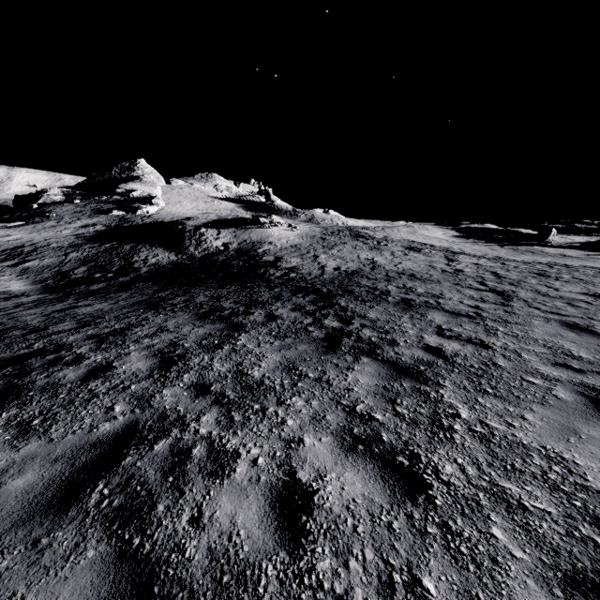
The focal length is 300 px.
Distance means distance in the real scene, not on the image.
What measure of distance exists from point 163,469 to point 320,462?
1.47 metres

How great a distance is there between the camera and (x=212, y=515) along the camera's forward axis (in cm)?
234

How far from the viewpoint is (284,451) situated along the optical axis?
9.91ft

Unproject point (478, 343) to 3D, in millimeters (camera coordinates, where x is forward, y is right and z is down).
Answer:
(5926, 3528, 861)

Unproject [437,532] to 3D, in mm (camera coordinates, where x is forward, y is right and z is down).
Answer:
(2209, 1011, 1709)

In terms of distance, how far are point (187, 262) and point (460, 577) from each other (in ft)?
78.5

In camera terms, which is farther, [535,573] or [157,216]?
[157,216]

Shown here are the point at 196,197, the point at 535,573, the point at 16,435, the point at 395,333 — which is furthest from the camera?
the point at 196,197

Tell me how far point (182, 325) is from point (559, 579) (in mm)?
7327

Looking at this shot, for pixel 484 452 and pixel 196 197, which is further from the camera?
pixel 196 197

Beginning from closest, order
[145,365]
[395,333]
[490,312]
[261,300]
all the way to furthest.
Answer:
[145,365] → [395,333] → [490,312] → [261,300]

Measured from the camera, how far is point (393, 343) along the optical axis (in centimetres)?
593

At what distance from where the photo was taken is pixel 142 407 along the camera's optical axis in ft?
12.6

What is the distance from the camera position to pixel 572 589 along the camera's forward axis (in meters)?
1.86

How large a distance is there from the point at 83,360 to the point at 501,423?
6547 mm

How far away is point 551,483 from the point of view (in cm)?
265

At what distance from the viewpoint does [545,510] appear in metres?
2.39

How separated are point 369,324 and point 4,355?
7493mm

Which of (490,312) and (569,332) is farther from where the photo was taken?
(490,312)

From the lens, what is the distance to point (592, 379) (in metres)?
4.54

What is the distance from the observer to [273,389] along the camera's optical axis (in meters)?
4.23

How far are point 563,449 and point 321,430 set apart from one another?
2483 mm

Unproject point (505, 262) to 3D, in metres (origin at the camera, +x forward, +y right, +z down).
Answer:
(20.52, 14.07, -2.53)
